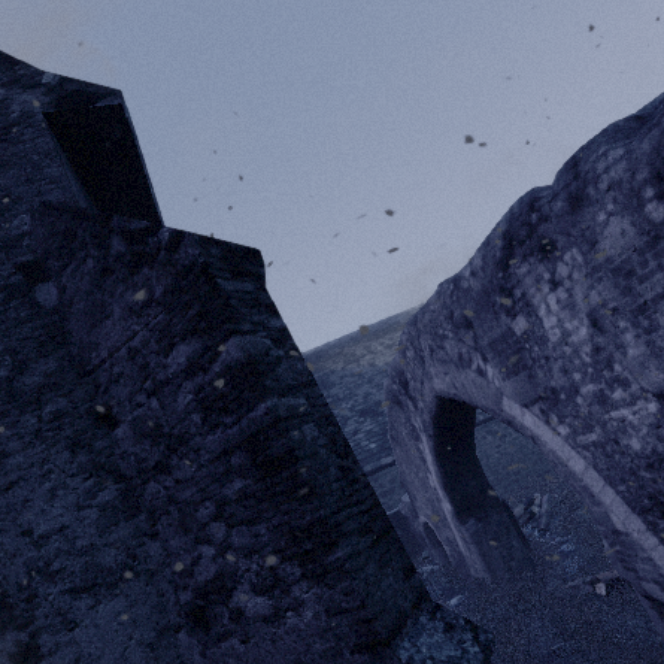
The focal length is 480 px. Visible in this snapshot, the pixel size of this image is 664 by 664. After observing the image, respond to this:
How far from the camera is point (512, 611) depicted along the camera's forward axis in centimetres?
721

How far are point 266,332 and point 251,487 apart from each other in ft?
3.25

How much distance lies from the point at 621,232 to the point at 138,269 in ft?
10.1

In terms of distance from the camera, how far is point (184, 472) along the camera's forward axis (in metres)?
2.96

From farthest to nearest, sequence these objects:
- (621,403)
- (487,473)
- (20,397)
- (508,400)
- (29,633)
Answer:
(487,473) > (508,400) > (621,403) > (20,397) > (29,633)

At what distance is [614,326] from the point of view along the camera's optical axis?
11.8 ft

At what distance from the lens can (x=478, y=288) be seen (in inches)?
200

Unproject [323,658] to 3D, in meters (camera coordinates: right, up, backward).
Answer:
(-0.05, -1.79, -2.45)

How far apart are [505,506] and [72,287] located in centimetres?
899

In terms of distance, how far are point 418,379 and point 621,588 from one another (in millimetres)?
3783

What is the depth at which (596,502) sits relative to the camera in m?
4.52

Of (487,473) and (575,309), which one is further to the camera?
(487,473)

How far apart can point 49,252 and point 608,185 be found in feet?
12.9

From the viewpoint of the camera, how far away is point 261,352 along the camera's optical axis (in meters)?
2.91

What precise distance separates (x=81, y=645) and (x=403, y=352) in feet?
20.1

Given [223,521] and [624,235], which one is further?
[624,235]

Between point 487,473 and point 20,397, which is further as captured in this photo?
point 487,473

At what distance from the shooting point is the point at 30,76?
429 centimetres

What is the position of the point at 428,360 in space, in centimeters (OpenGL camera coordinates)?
(134, -45, -701)

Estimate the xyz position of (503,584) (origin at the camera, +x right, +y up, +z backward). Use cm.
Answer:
(295, -443, -832)

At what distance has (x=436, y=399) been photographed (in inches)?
295

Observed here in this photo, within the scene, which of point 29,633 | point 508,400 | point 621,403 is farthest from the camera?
point 508,400

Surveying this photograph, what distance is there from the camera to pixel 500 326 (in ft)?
16.1
